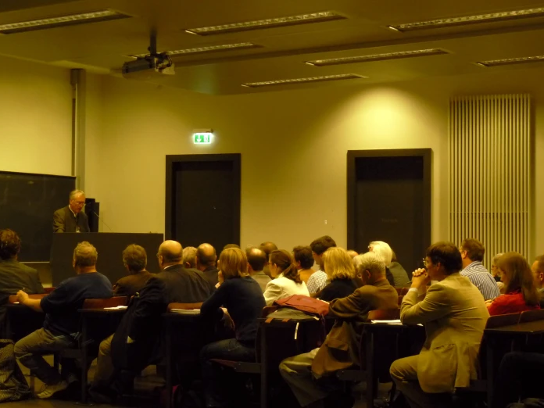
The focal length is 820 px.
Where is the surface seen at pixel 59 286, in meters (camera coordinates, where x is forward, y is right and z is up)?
(6.13, -1.58, -0.61)

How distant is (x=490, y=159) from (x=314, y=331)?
16.8 feet

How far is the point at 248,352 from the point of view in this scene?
18.3 feet

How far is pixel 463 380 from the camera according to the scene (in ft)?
14.8

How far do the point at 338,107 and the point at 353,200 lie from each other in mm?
1248

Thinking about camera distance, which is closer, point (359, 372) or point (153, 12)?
point (359, 372)

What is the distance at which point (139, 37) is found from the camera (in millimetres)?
7419

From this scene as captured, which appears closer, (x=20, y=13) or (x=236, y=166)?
(x=20, y=13)

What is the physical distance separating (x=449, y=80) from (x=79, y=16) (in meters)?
5.07

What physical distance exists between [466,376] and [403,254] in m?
6.00

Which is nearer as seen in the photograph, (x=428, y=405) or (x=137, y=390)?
(x=428, y=405)

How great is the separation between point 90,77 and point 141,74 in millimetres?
4829

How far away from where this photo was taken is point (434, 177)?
33.4ft

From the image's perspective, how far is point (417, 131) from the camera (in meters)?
10.3

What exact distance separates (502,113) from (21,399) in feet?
20.8

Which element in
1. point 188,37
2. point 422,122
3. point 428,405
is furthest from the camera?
point 422,122

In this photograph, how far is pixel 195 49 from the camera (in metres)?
8.04

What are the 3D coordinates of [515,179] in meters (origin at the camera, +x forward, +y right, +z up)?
(9.66, 2.87, 0.29)

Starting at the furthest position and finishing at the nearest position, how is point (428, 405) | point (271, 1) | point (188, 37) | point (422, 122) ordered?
1. point (422, 122)
2. point (188, 37)
3. point (271, 1)
4. point (428, 405)

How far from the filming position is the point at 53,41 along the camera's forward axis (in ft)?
25.1

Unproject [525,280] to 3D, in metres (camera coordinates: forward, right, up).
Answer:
(4.92, 1.52, -0.46)

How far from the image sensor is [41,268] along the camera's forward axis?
36.7 feet

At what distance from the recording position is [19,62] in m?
11.2
